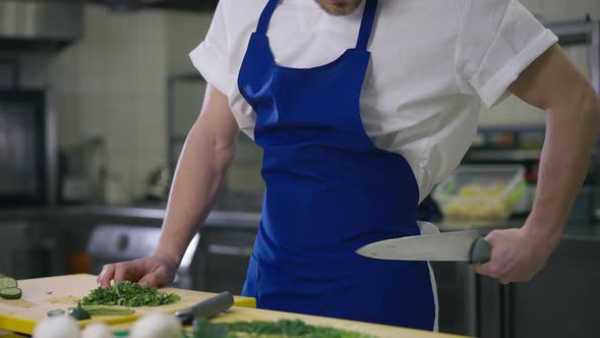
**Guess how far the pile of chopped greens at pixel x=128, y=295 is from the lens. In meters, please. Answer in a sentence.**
The distance from the camera to the pile of chopped greens at pixel x=128, y=295 is 2.1 m.

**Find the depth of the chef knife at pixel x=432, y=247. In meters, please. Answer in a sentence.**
The z-distance from the camera to the chef knife at pixel x=432, y=247 is 2.1 m.

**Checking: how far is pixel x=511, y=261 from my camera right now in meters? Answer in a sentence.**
Measured from the camera, pixel x=511, y=261 is 2.1 m away.

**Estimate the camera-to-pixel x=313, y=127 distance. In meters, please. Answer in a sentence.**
Pixel x=313, y=127 appears at a camera distance of 2.3 m.

